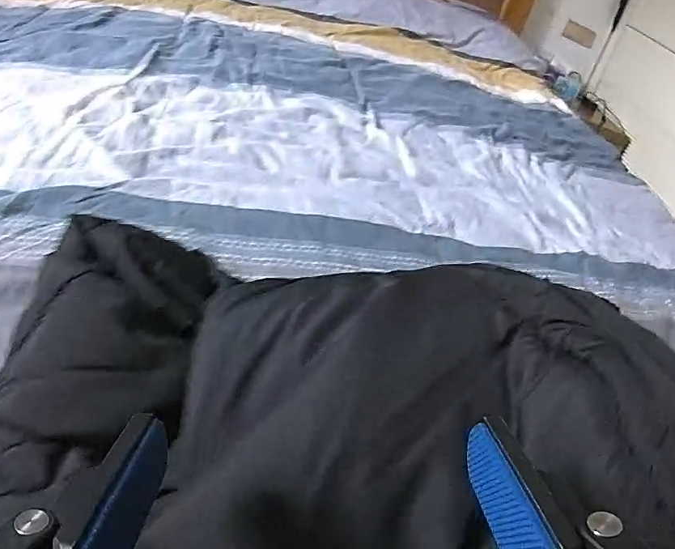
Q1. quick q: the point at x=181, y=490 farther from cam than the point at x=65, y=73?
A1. no

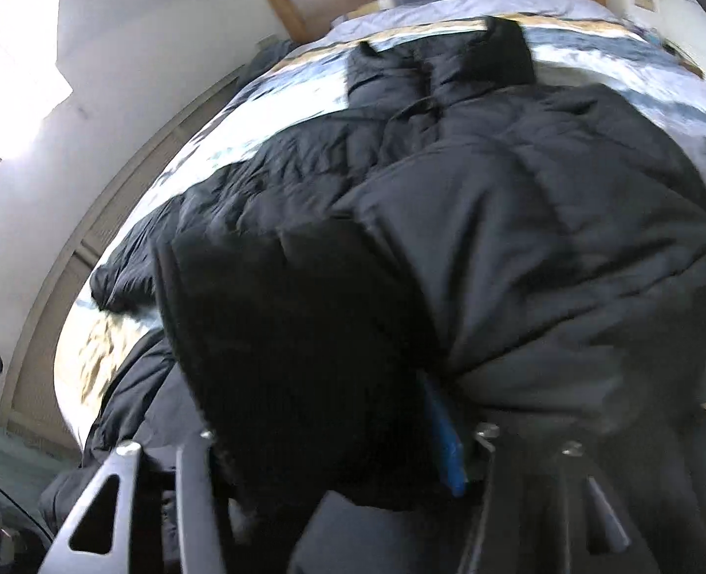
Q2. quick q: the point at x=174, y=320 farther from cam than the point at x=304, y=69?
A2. no

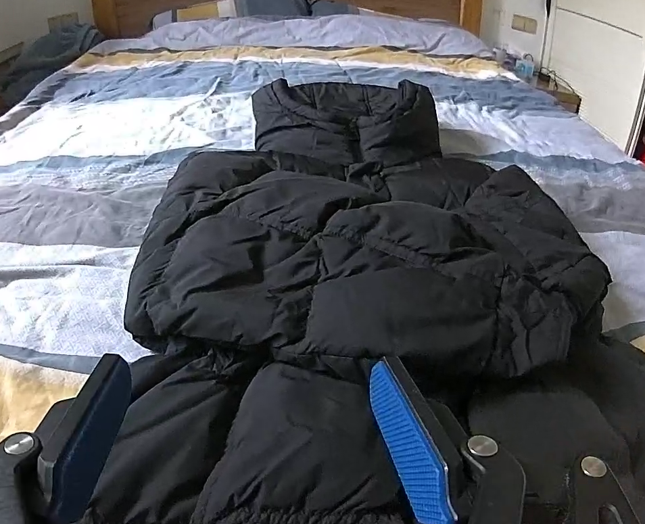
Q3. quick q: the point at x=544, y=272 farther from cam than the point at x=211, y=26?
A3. no

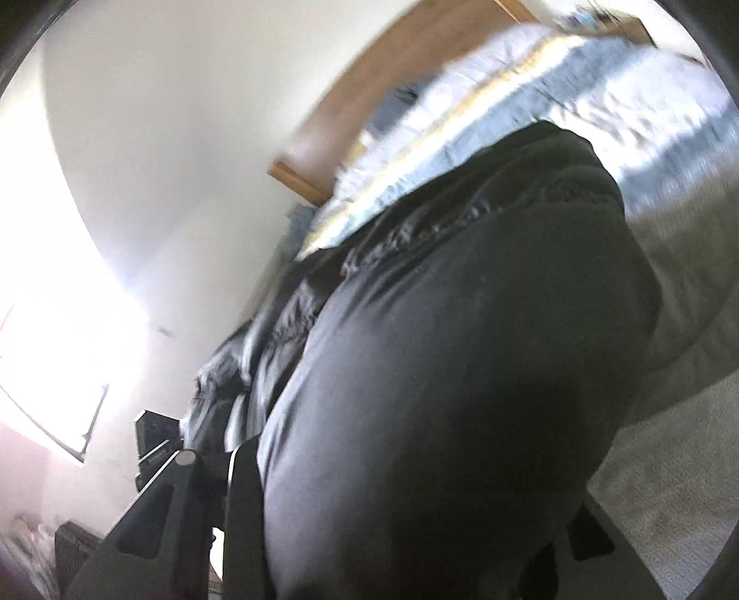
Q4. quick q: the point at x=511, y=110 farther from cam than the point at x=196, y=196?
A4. no

